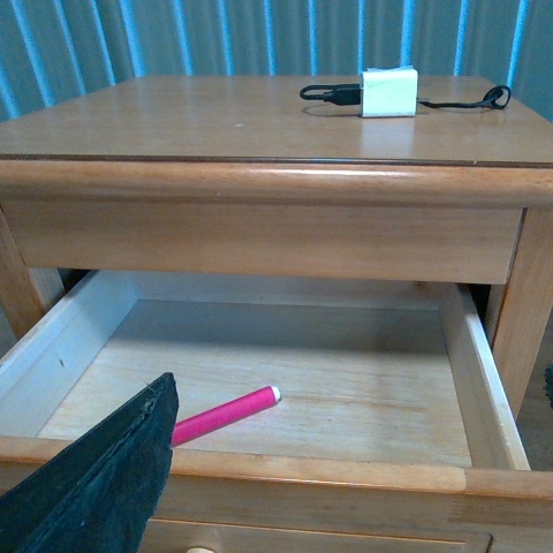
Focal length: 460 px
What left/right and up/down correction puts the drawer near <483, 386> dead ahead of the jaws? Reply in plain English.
Roughly 0.105 m right and 0.151 m down.
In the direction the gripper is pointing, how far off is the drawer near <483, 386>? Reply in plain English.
Estimated 0.162 m.
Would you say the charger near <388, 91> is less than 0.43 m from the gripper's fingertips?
yes
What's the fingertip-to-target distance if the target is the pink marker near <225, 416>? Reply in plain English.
My estimate: 0.291 m.
